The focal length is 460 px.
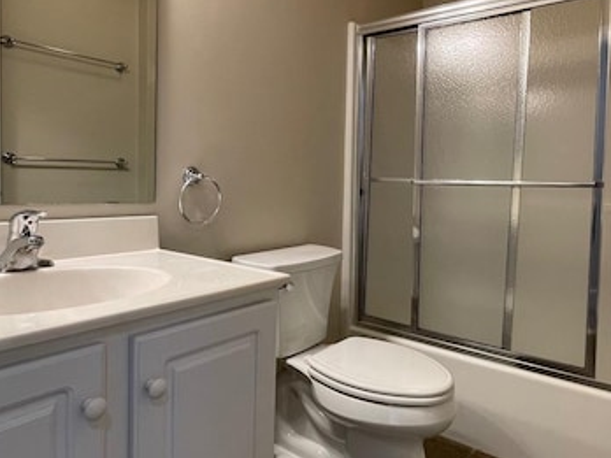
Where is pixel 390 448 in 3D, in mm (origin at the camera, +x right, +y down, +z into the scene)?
(262, 654, 1409)

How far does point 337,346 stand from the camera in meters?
1.60

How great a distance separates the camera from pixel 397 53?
6.75 feet

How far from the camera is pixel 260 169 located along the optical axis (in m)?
1.71

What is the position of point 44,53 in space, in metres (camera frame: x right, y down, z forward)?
(-0.65, -0.45, 1.18)

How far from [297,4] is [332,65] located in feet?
1.01

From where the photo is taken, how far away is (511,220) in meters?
1.95

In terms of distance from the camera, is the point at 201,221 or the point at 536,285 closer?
the point at 201,221

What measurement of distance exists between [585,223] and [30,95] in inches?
78.6

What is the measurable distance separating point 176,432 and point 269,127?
3.75 feet

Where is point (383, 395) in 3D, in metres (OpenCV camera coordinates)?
(0.22, 0.46, 1.29)

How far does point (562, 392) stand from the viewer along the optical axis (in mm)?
1600

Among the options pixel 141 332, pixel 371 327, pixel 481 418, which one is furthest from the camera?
pixel 371 327

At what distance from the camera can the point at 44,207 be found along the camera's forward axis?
1.20 metres

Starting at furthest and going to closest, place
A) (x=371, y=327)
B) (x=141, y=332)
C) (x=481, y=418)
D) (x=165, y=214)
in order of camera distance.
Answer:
(x=371, y=327) > (x=481, y=418) > (x=165, y=214) > (x=141, y=332)

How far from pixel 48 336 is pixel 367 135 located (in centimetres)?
168

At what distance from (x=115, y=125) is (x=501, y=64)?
58.7 inches

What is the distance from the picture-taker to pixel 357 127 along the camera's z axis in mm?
2107

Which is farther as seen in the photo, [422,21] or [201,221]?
[422,21]

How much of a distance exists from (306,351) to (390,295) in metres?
0.69

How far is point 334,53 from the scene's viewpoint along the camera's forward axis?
6.58 feet

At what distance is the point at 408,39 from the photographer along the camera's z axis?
79.5 inches

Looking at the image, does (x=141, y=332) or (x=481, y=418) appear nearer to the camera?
(x=141, y=332)
